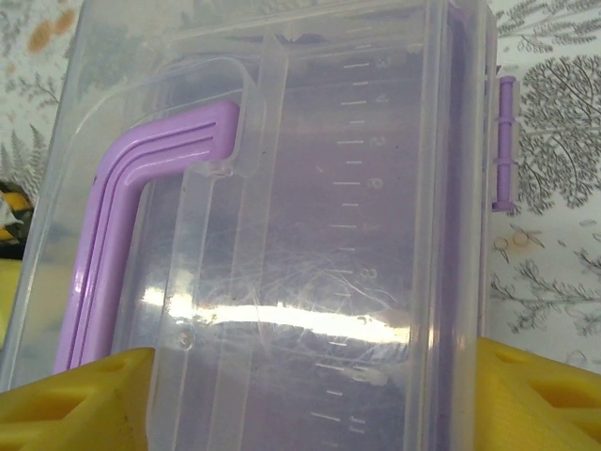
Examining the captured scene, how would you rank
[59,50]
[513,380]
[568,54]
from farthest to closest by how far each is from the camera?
[59,50] → [568,54] → [513,380]

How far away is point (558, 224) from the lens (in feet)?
0.57

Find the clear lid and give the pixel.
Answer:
[310,236]

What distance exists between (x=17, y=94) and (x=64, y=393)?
0.46 metres

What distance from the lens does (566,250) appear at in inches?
6.70

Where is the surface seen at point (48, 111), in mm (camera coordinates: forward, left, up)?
(370, 261, 116)

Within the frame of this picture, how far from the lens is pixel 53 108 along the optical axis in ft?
1.21

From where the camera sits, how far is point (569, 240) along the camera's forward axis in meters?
0.17

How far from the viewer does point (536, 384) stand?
0.07m

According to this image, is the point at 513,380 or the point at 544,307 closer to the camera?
the point at 513,380

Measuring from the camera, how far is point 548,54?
0.623ft

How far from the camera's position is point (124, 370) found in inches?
3.12

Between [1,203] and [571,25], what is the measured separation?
1.606 feet

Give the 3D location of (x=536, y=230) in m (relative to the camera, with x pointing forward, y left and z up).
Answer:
(0.177, -0.113, -0.003)

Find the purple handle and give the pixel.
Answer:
[123,216]

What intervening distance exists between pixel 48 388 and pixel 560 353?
19.2 cm

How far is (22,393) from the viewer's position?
7.0cm

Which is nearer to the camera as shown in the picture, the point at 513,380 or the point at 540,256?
the point at 513,380

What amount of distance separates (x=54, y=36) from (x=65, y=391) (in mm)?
459
